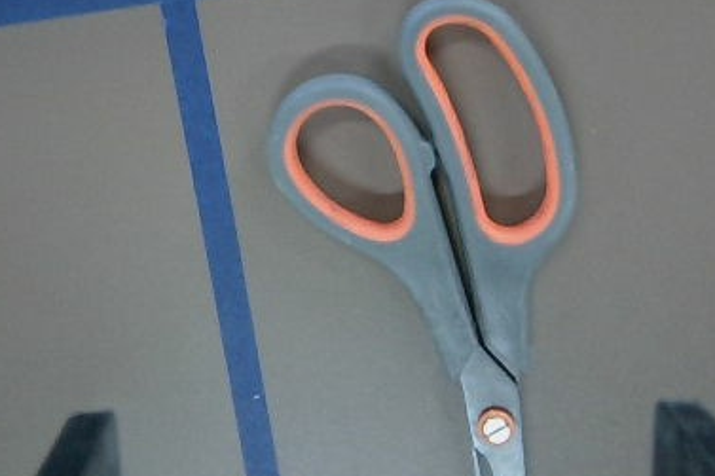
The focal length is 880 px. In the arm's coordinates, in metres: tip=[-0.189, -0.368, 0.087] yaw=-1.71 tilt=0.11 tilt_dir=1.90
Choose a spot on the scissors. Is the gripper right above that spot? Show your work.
Scissors: at (469, 294)
Going straight down, the gripper lands at: (390, 268)
Gap right in the picture ≈ 0.021 m
Gap up in the picture ≈ -0.009 m
Picture right, in the arm's axes = (cos(yaw), sin(yaw)) = (cos(-1.71), sin(-1.71)) = (-0.139, -0.990)
Picture up, in the arm's axes = (-sin(yaw), cos(yaw)) = (0.990, -0.139)
Move = gap right × picture right + gap up × picture up = 0.021 × (-0.139, -0.990) + (-0.009) × (0.990, -0.139) = (-0.012, -0.020) m
Goal = tip + move = (-0.189, -0.368) + (-0.012, -0.020) = (-0.201, -0.388) m
Distance to move = √((-0.012)² + (-0.020)²) = 0.023 m
Lined up (within 0.02 m)? 0.023 ≥ 0.02, so no
